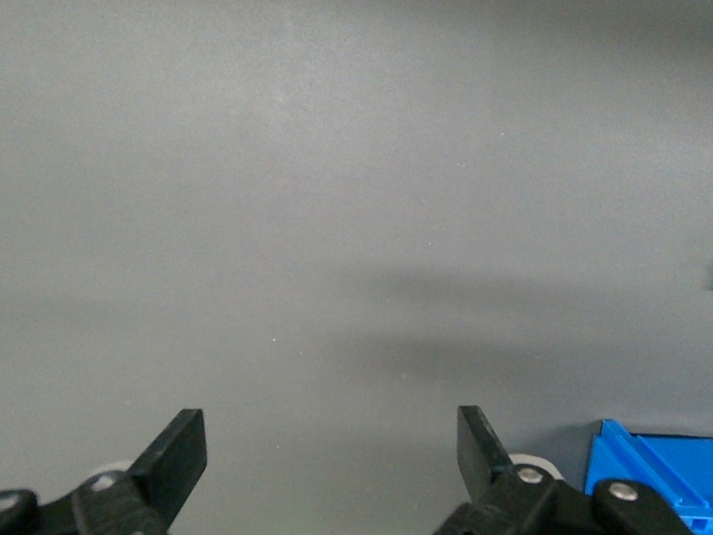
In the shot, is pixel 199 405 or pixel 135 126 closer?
pixel 135 126

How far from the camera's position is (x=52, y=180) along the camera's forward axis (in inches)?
18.48

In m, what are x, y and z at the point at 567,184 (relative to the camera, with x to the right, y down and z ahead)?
(0.221, -0.093, 0.457)

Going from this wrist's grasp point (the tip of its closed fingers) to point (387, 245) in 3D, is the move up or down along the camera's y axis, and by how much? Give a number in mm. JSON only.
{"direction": "up", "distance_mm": 91}

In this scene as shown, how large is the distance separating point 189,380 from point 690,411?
23.80 inches

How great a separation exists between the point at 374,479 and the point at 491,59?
0.504 meters

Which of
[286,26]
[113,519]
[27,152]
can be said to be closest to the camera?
[113,519]

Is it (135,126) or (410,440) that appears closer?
(135,126)

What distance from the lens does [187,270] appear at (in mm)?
489

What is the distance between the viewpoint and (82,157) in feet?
1.518

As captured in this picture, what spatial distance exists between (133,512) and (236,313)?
0.418 metres

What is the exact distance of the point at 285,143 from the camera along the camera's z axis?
45.4cm

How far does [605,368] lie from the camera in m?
0.505

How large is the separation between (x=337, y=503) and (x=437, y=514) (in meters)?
0.131

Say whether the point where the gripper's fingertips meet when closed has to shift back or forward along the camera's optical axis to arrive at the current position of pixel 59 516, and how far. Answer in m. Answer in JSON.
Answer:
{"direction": "back", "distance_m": 0.062}

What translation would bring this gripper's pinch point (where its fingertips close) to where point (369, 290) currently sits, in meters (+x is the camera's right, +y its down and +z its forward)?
(0.021, -0.042, 0.325)

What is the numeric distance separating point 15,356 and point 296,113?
0.450m

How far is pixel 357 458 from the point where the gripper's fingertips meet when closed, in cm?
41.4

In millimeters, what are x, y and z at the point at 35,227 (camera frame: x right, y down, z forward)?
(-366, -50, 482)

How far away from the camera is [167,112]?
45.0cm

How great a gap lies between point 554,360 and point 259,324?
1.141 ft

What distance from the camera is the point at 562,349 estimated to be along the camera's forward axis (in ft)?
1.641

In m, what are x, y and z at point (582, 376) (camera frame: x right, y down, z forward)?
(0.263, 0.123, 0.507)

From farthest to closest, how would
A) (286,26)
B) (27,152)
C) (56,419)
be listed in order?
(56,419), (27,152), (286,26)

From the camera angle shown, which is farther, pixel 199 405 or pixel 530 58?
pixel 199 405

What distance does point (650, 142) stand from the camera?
44.5cm

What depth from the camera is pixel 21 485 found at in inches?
22.20
